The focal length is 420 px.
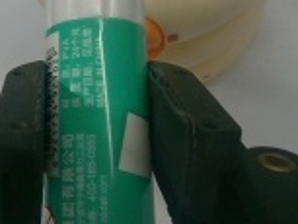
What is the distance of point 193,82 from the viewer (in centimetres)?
9.2

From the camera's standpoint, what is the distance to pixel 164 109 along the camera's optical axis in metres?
0.086

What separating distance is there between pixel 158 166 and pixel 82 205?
0.060ft

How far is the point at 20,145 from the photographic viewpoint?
0.070 metres

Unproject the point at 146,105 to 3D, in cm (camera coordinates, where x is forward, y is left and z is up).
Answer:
(9.4, 0.1, 0.1)

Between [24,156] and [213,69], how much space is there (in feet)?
0.478

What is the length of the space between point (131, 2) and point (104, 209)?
1.75 inches

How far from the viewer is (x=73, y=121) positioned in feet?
0.284

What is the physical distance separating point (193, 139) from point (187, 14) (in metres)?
0.075

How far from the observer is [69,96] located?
0.088 m

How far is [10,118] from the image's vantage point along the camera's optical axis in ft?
0.240

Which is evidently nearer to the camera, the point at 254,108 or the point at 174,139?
the point at 174,139

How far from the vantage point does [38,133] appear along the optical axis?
0.071m

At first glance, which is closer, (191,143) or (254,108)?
(191,143)

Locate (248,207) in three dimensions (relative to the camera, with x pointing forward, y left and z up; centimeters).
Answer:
(6.8, -1.4, -1.4)

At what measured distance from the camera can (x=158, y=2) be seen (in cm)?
13.5

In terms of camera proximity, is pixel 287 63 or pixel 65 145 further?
pixel 287 63

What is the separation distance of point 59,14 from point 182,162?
1.58 inches

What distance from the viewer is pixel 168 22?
14.0 centimetres

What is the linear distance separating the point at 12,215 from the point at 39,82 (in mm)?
28

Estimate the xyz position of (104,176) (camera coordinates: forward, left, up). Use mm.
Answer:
(84, 9, -12)
